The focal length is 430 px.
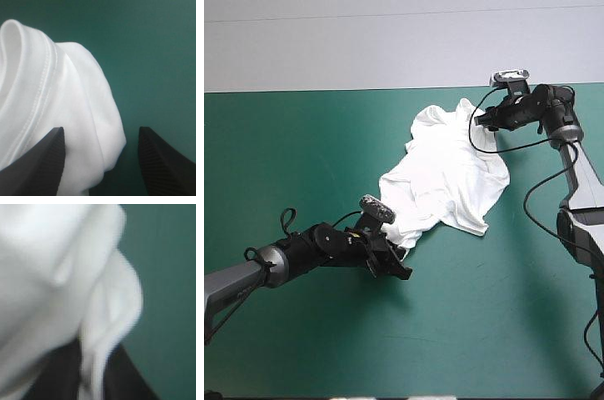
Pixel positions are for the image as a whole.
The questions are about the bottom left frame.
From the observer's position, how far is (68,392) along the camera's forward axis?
0.297 feet

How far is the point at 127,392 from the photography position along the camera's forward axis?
90 mm

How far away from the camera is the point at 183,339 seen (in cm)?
13.3

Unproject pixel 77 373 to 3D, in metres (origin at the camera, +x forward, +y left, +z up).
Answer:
(0.099, 0.005, -0.016)

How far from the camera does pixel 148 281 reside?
133 millimetres

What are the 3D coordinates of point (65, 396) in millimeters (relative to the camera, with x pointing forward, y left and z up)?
(88, 6, -19)

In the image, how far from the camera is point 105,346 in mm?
110

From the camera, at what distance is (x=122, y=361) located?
103 millimetres

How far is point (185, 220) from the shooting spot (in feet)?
0.46

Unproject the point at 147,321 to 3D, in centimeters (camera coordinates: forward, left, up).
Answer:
(13.1, -1.5, -0.6)

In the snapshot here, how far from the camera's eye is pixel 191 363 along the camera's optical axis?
0.13 m

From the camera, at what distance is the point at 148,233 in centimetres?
13.6
